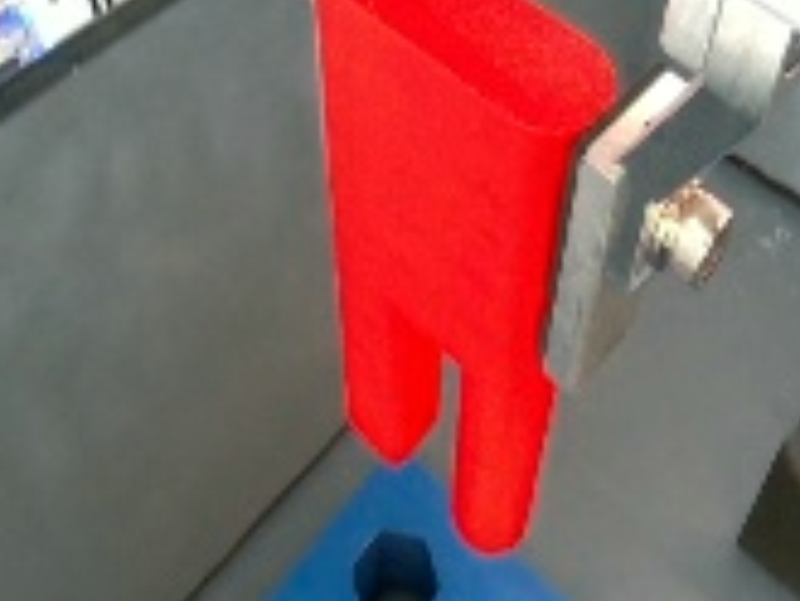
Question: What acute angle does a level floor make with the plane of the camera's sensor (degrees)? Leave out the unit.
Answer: 45

